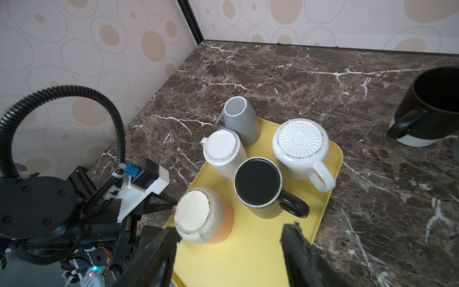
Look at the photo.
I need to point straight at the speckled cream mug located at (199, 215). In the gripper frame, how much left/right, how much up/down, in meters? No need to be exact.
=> 0.05m to the left; 0.13m down.
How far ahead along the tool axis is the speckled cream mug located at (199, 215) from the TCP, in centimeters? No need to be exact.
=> 12cm.
